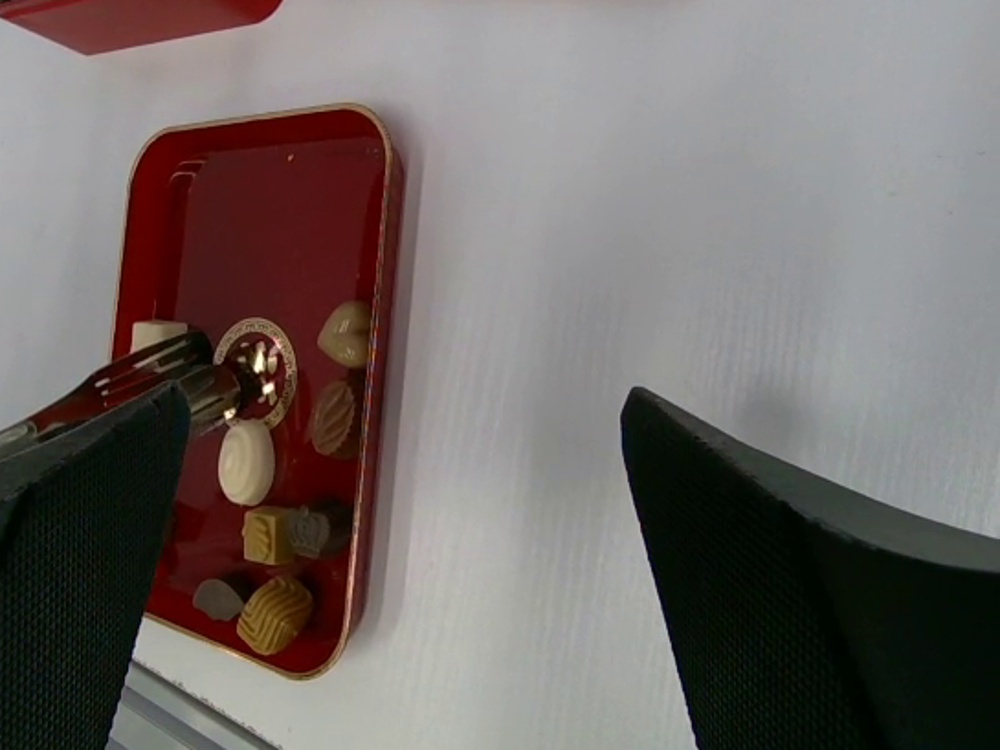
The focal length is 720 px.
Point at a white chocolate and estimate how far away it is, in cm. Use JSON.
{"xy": [248, 450], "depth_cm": 32.4}
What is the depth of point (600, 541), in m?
0.25
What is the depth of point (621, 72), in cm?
26.2
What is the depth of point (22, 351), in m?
0.45
